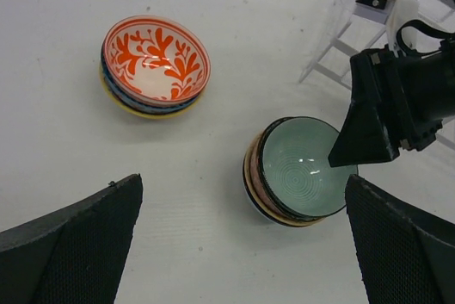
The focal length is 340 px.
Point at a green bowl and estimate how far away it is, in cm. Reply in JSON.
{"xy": [299, 178], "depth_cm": 38.4}
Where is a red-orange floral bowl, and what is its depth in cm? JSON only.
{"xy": [158, 62], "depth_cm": 41.4}
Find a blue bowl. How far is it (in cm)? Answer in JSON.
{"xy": [129, 101], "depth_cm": 35.2}
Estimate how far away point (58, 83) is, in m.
0.396
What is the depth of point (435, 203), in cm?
52.7
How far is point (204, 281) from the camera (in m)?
0.364
